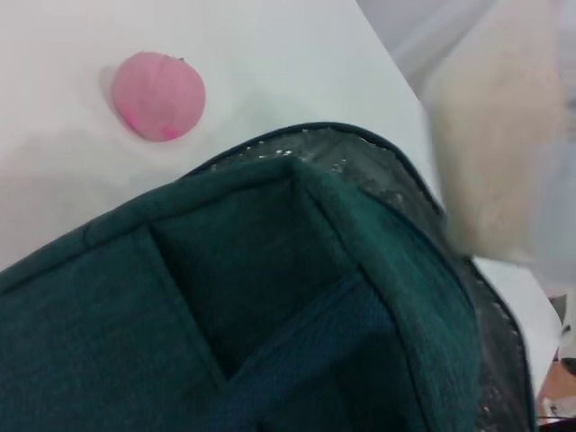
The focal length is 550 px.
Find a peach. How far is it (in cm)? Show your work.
Pixel: (159, 95)
Edges: (112, 85), (203, 110)
Size in the image = sqrt((203 - 112)^2 + (110 - 85)^2) = 94 px
Real size: about 6.8 cm
Depth = focal length * real size / size in the image = 550 * 6.8 / 94 = 39.8 cm
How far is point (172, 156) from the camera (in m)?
0.417
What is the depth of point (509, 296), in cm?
68.7
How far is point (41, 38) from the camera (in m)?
0.387
